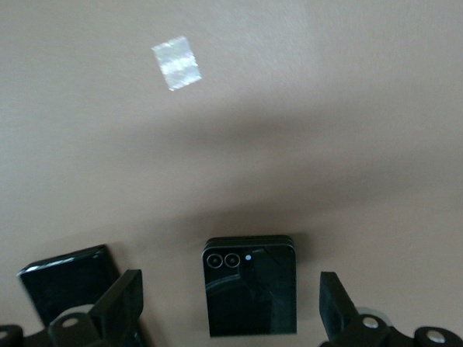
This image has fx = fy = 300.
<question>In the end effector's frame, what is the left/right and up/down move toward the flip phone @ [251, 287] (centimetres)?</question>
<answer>right: 1.0, then down: 4.0</answer>
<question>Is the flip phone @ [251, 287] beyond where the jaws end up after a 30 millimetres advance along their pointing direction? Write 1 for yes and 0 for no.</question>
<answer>1</answer>
